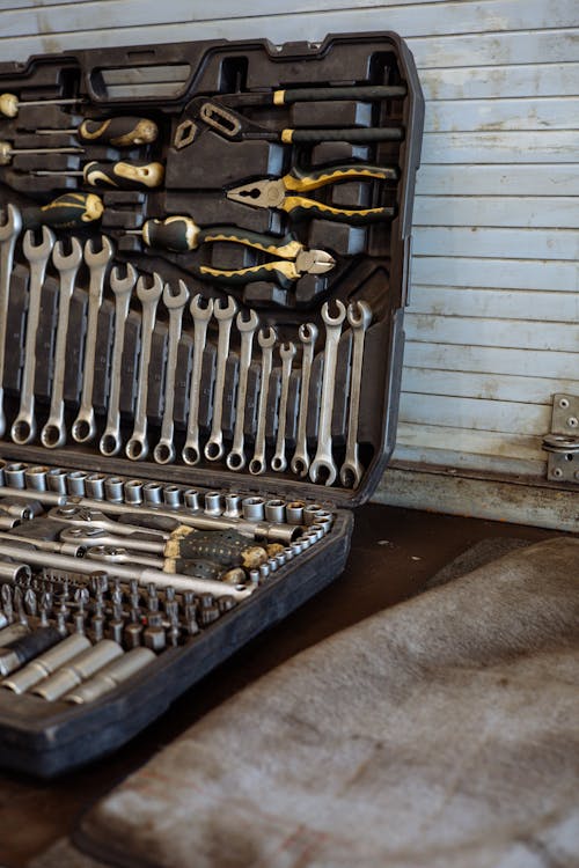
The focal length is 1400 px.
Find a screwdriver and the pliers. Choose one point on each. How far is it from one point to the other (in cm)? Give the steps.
Screwdriver: pixel (116, 175), depth ~ 141.0 cm
Pliers: pixel (314, 182), depth ~ 133.5 cm
Offset in the image plane ~ 20.0 cm
Depth offset = 141.0 - 133.5 = 7.5 cm
Total distance = sqrt(offset in the image plane**2 + depth offset**2) = sqrt(20.0**2 + 7.5**2) = 21.4 cm
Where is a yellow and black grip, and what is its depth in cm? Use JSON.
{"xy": [118, 131], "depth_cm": 140.2}
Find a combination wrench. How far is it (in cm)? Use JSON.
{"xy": [34, 314], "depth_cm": 144.8}
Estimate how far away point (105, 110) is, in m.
1.423
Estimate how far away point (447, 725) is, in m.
0.978
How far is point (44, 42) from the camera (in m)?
1.557
